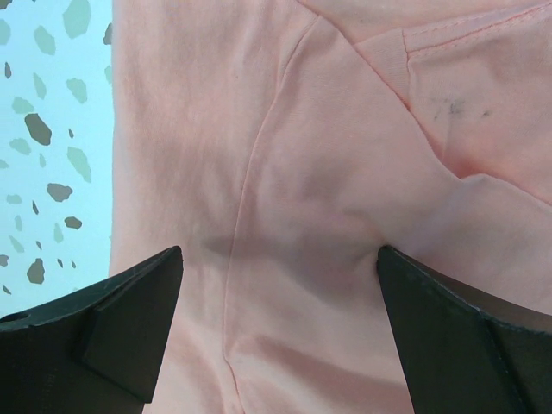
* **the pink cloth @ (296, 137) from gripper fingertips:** 5 cm.
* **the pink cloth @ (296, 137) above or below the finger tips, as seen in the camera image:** Above.
